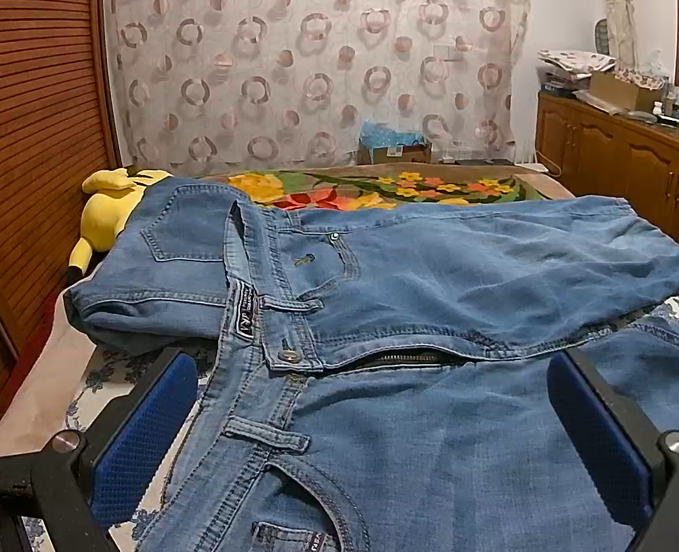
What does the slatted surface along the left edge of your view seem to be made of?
Wood

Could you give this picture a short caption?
Laundry laid out in a bedroom

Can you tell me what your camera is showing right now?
A pair of blue jeans is spread out on a bed between my gripper's fingers, with a yellow plush toy, a patterned curtain and wooden furniture around it.

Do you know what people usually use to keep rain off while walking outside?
An umbrella

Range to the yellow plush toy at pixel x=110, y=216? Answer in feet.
~2.9 feet.

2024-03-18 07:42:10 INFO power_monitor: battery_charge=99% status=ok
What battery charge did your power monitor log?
99%

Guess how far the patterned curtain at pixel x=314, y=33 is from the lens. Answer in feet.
~5.9 feet.

